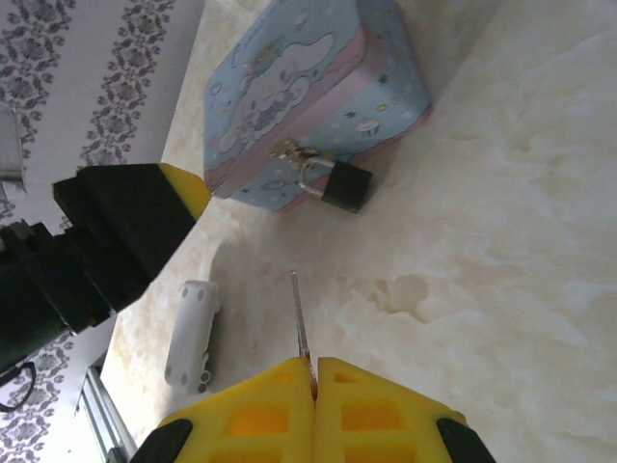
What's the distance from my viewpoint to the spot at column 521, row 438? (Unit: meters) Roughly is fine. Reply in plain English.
The camera is separated from the spot at column 521, row 438 by 0.17 meters.
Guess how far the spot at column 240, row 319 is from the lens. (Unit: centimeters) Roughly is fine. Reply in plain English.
The spot at column 240, row 319 has a depth from the camera of 36 centimeters.
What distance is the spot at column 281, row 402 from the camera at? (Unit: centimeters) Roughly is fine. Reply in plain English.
Seen from the camera, the spot at column 281, row 402 lies at a depth of 7 centimeters.
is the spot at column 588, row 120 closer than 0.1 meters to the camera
No
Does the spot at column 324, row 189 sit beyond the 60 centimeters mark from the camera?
No
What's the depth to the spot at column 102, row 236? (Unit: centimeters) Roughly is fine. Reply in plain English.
Relative to the camera, the spot at column 102, row 236 sits at a depth of 18 centimeters.
